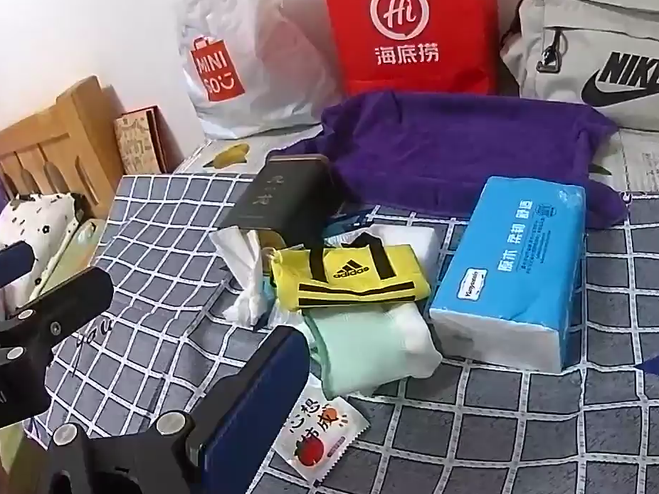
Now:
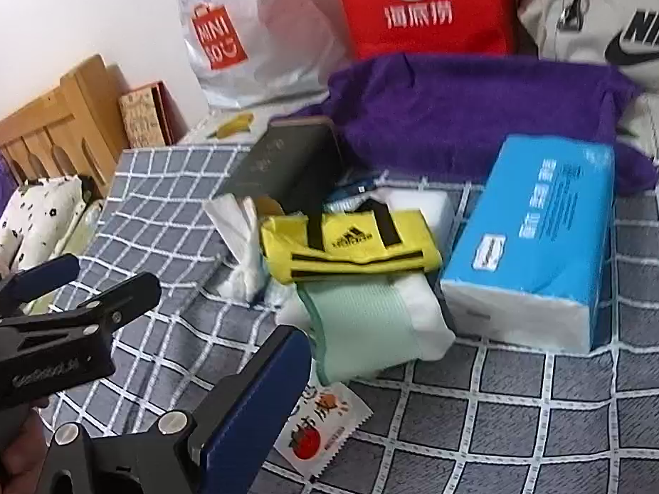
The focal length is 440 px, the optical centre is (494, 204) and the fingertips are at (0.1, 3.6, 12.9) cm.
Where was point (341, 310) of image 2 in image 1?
[342, 334]
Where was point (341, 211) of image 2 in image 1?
[339, 244]
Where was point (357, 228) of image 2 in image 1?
[355, 261]
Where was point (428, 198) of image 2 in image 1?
[416, 233]
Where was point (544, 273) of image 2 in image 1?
[520, 302]
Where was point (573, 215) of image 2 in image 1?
[547, 250]
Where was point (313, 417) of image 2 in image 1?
[316, 429]
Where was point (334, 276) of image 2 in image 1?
[335, 304]
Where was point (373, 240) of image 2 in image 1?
[369, 272]
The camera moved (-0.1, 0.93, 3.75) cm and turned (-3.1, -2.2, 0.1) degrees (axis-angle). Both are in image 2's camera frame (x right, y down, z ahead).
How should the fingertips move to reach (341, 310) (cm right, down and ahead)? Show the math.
In image 1: (342, 334)
Lens distortion: too large to triangulate
Depth ≈ 23.4 cm
Right of the camera ≈ -8.7 cm
Down from the camera ≈ 6.0 cm
From the fingertips = (right, down, depth) - fingertips = (-8.7, 6.0, 23.4) - (0.1, 3.6, 12.9) = (-8.8, 2.4, 10.5) cm
If I closed now, would that point be between the fingertips? no
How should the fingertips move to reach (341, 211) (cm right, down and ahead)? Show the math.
In image 1: (339, 244)
Lens distortion: too large to triangulate
Depth ≈ 32.1 cm
Right of the camera ≈ -11.7 cm
Down from the camera ≈ 0.5 cm
From the fingertips = (right, down, depth) - fingertips = (-11.7, 0.5, 32.1) - (0.1, 3.6, 12.9) = (-11.8, -3.1, 19.2) cm
If I closed now, would that point be between the fingertips? no
